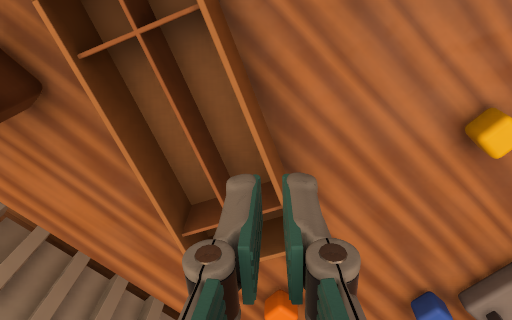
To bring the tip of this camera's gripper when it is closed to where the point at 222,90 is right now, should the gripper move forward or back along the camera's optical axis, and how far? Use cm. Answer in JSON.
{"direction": "forward", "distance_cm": 12.6}

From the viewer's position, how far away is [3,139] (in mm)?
291

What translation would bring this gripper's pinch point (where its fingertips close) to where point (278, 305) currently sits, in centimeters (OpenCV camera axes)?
(1.5, 11.3, 19.8)

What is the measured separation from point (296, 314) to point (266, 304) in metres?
0.031

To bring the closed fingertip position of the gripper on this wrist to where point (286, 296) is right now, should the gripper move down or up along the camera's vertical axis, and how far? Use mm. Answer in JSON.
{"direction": "down", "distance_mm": 110}

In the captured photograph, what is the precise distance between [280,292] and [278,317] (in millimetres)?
23

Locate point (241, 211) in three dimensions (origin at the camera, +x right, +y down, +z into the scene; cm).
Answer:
(-0.5, 1.7, 11.8)

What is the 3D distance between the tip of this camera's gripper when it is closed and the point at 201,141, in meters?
0.131

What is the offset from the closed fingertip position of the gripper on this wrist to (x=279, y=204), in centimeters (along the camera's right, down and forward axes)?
(1.1, 1.0, 12.4)

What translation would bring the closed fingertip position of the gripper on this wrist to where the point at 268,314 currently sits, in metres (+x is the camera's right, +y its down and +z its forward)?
(0.006, 0.123, 0.202)

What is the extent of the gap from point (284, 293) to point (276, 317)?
0.92 inches

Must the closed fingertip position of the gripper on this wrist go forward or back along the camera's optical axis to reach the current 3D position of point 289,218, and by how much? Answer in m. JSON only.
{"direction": "back", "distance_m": 0.019}

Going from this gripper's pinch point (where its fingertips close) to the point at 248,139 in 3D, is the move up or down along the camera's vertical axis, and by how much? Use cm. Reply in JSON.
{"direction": "up", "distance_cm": 3.9}

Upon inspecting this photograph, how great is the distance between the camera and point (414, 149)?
279 millimetres

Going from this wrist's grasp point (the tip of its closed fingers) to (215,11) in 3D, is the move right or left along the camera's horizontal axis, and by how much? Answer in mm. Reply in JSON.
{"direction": "left", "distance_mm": 30}

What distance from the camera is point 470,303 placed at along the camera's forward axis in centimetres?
32.6

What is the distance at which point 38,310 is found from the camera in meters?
0.895

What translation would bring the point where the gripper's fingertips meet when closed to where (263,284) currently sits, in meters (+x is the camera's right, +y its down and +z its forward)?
(0.001, 0.100, 0.217)

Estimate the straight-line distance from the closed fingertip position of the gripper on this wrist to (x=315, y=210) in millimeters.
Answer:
22

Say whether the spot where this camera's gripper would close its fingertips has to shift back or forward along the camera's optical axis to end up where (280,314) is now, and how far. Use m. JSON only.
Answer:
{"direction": "forward", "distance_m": 0.198}
